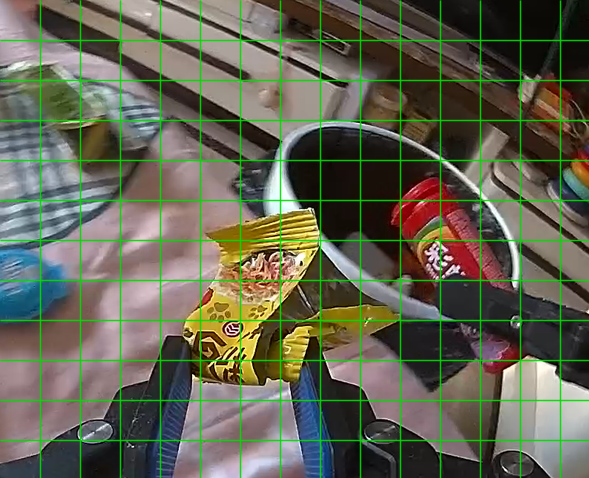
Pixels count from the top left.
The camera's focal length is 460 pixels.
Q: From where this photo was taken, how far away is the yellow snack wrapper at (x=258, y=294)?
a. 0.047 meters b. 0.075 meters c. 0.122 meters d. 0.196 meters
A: c
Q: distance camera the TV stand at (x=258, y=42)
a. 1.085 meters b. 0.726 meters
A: a
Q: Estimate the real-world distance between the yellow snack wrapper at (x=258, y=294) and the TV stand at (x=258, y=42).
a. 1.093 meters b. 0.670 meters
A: a
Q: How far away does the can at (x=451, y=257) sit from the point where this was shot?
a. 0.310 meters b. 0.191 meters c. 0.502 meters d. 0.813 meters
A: b
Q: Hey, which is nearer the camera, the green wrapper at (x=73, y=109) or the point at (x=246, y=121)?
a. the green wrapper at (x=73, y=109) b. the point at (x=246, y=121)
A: a
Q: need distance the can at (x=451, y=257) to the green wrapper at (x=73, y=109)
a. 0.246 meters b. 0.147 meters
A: a
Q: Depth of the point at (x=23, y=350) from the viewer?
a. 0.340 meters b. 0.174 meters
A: b
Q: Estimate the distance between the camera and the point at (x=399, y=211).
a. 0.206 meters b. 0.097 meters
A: a
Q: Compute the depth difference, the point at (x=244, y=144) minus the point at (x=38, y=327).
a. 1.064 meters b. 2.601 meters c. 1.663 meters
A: a
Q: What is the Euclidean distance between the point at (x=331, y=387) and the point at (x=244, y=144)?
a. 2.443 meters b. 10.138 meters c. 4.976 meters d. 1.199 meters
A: d
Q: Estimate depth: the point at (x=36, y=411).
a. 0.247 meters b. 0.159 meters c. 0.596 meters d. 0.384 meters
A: b
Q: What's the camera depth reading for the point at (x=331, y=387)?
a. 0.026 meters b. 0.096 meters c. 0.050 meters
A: b
